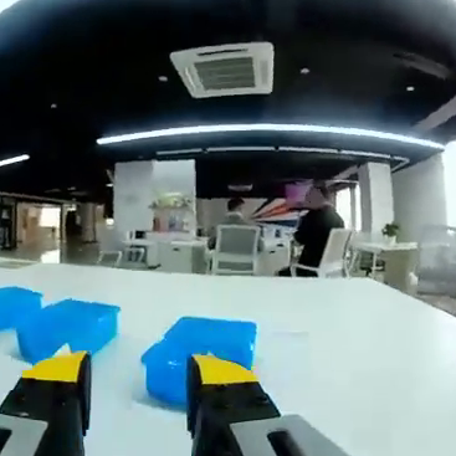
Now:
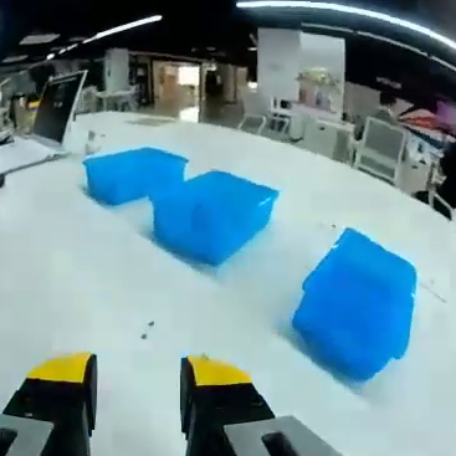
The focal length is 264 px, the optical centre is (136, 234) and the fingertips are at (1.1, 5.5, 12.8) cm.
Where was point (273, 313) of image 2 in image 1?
[130, 391]
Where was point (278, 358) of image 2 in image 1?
[142, 418]
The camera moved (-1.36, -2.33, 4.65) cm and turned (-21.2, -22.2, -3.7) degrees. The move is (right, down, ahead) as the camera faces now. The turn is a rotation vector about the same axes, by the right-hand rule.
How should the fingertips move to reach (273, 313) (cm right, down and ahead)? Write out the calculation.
In image 1: (130, 391)
Lens distortion: too large to triangulate
Depth ≈ 27.0 cm
Right of the camera ≈ 16.2 cm
Down from the camera ≈ 9.3 cm
From the fingertips = (right, down, depth) - fingertips = (16.2, 9.3, 27.0) - (1.1, 5.5, 12.8) = (15.1, 3.8, 14.2) cm
Between the fingers? no
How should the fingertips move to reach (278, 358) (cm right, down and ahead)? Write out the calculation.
In image 1: (142, 418)
Lens distortion: too large to triangulate
Depth ≈ 21.1 cm
Right of the camera ≈ 14.0 cm
Down from the camera ≈ 12.2 cm
From the fingertips = (right, down, depth) - fingertips = (14.0, 12.2, 21.1) - (1.1, 5.5, 12.8) = (12.9, 6.7, 8.3) cm
Between the fingers? no
